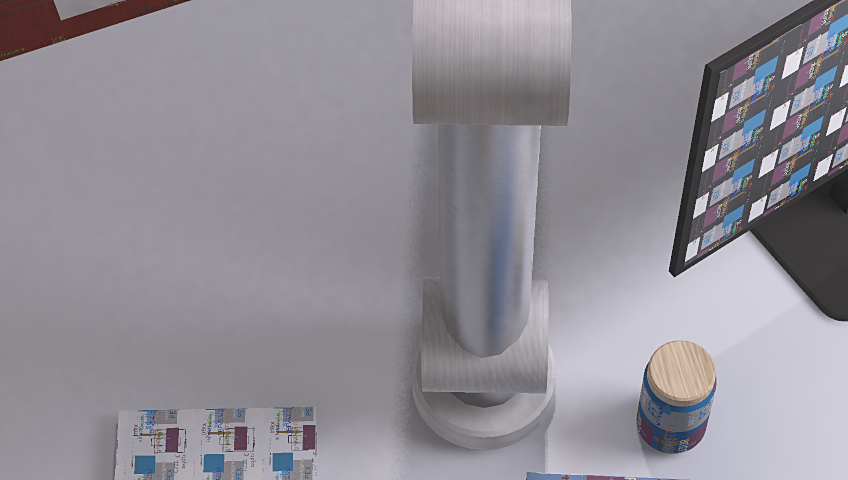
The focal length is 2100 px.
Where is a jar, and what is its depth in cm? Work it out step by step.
Location: (676, 397)
Endpoints: (641, 390), (711, 403)
Size in the image = √((711 - 641)² + (403 - 390)²) = 71 px
Real size ≈ 6.1 cm
Distance = focal length × real size / size in the image = 2100 × 6.1 / 71 = 180.4 cm
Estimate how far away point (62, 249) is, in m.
2.00
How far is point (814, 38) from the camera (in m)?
1.61
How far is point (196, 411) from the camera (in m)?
1.90
